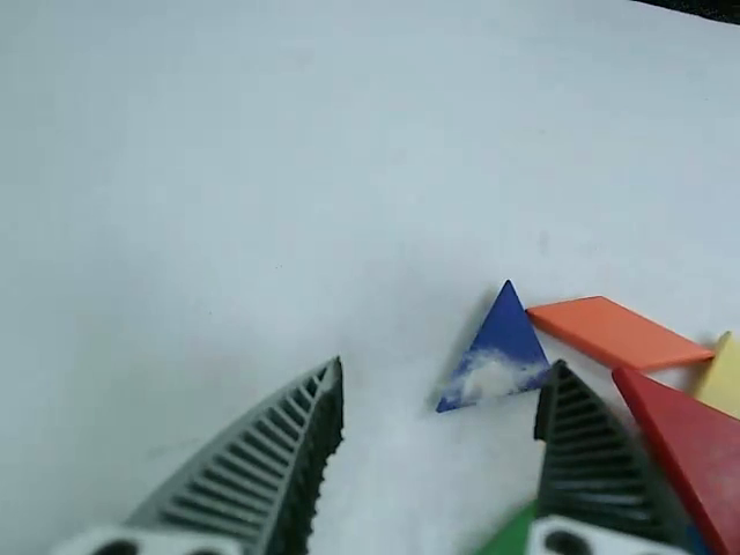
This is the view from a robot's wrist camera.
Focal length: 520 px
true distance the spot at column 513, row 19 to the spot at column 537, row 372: 0.236 m
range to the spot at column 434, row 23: 0.319 m
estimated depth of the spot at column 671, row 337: 0.200 m
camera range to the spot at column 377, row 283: 0.217 m
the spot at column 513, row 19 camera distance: 0.322 m
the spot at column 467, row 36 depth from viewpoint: 0.312 m
